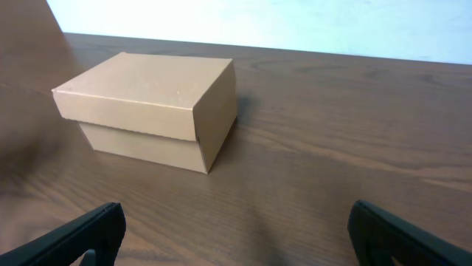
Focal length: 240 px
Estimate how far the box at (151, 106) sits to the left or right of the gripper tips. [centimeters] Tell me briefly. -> My estimate is 8.8 centimeters left.
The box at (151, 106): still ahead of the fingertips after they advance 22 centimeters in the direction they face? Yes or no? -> no
